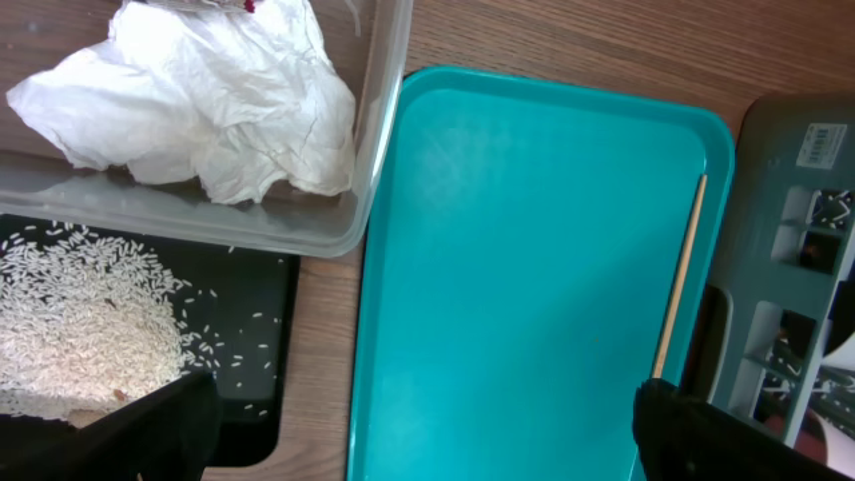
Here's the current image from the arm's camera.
Measured from the fingertips, the teal tray seen at column 541, row 173 is 28.5 cm away.
